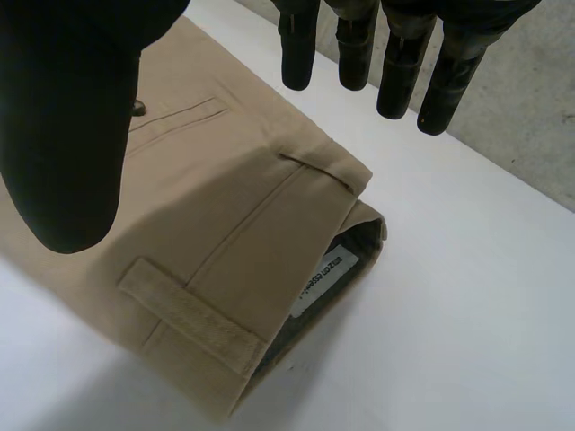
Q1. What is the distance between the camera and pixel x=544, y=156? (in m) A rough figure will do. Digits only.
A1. 0.54

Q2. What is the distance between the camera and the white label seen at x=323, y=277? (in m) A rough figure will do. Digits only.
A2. 0.21

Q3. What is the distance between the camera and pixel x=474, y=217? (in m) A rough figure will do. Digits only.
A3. 0.37

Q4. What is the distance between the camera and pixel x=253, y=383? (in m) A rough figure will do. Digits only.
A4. 0.15

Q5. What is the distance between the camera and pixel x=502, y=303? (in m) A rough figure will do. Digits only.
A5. 0.27

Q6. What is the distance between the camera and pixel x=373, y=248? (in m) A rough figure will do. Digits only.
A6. 0.24

